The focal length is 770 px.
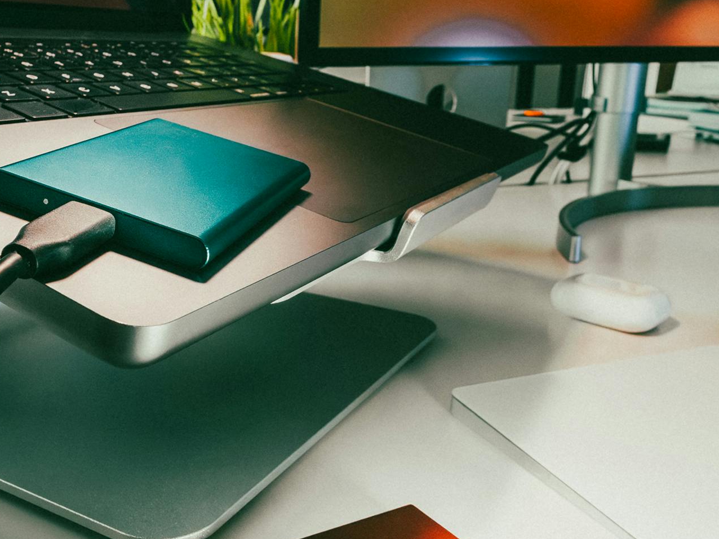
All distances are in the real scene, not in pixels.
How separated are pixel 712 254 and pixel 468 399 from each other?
400mm

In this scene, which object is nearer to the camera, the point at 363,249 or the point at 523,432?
the point at 363,249

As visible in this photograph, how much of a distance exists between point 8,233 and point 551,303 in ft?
1.25

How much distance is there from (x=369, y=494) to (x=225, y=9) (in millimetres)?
632

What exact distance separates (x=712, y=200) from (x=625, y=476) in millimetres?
600

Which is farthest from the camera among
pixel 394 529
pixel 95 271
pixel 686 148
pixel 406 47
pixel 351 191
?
pixel 686 148

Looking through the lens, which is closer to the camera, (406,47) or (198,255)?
(198,255)

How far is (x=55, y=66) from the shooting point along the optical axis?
0.38 metres

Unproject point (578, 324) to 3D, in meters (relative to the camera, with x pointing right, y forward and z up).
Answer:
(0.13, 0.49, -0.03)

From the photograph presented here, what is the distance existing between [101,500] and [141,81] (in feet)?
0.77

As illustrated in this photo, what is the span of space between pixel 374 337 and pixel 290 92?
6.3 inches

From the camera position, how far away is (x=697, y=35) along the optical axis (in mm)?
690

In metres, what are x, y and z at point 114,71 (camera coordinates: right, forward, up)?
(-0.14, 0.40, 0.11)

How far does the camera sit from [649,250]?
2.20ft

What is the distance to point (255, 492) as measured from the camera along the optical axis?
27cm

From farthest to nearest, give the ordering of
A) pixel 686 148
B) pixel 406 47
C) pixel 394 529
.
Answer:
pixel 686 148
pixel 406 47
pixel 394 529

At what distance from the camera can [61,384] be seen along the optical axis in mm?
324

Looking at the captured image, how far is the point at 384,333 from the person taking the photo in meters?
0.42

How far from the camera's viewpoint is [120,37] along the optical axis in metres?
0.54

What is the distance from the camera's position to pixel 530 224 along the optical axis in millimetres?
722

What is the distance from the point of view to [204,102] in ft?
1.28

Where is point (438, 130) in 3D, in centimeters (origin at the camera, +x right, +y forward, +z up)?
(4, 46, 8)
